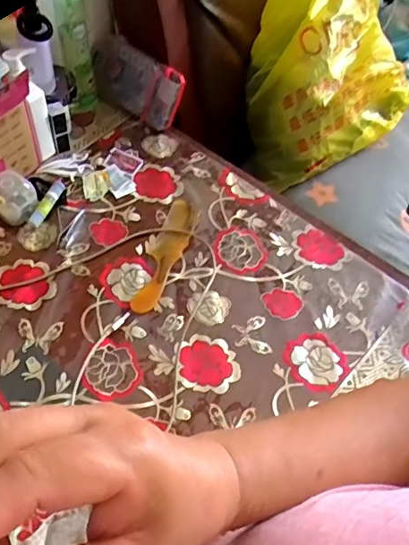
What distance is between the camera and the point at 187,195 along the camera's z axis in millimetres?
759

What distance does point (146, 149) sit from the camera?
31.83 inches

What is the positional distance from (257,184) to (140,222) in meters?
0.194

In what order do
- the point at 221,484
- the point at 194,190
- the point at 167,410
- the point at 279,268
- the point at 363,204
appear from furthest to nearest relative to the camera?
1. the point at 363,204
2. the point at 194,190
3. the point at 279,268
4. the point at 167,410
5. the point at 221,484

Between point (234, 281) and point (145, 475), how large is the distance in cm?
51.0

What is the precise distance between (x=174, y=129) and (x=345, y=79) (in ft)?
0.917

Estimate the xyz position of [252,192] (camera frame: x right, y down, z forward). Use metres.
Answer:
(0.071, -0.114, 0.770)

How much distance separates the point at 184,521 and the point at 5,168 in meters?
0.617

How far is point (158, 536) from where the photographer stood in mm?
173

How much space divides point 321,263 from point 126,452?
1.896 ft

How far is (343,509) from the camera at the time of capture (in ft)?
0.709

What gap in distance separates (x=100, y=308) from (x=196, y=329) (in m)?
0.126

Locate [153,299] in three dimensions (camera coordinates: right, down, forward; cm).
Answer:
(-6.6, 3.6, 64.5)

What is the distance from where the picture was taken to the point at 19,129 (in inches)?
26.70

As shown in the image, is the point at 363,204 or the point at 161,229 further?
the point at 363,204

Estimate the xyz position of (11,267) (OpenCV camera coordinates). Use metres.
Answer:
(-0.255, -0.006, 0.659)

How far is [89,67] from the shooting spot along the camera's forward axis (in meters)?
0.799

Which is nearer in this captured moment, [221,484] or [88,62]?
[221,484]

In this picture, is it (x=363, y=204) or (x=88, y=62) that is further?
(x=363, y=204)

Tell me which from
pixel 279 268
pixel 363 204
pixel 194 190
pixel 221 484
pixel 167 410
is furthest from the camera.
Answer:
pixel 363 204

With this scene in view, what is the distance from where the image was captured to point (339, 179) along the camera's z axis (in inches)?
35.58

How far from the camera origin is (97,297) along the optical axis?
64.3 centimetres

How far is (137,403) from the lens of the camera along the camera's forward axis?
0.563 metres
